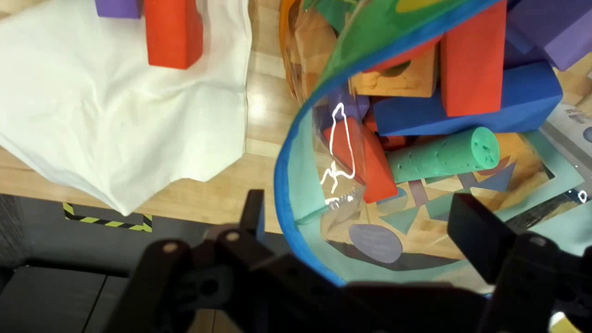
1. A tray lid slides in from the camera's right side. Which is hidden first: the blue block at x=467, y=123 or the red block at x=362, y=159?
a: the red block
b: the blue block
b: the blue block
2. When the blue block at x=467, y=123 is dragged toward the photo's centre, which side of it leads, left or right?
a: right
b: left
b: left
